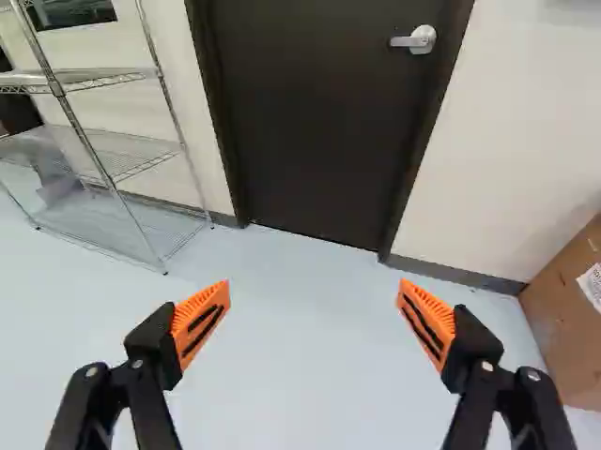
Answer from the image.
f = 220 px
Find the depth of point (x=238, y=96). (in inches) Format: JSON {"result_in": 41.3}
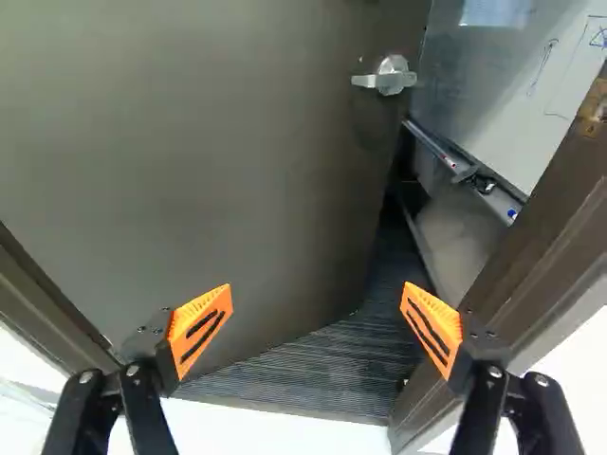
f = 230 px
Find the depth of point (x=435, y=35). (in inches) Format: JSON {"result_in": 53.2}
